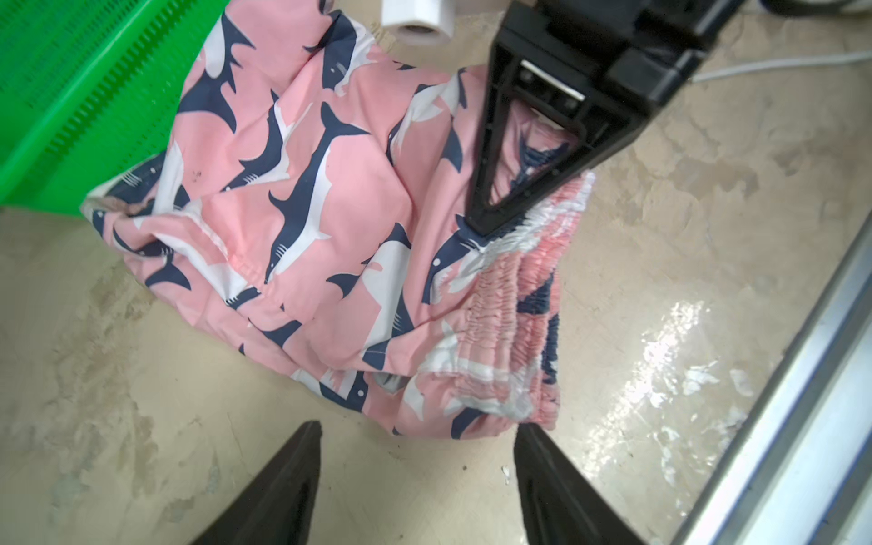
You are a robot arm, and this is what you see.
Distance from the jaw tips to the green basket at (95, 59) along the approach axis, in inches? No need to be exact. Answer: 9 inches
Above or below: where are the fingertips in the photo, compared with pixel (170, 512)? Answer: above
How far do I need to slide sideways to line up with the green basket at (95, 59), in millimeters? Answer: left 257 millimeters
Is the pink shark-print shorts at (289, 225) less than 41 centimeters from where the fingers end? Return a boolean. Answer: true
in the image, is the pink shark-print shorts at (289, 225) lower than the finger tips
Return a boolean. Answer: false
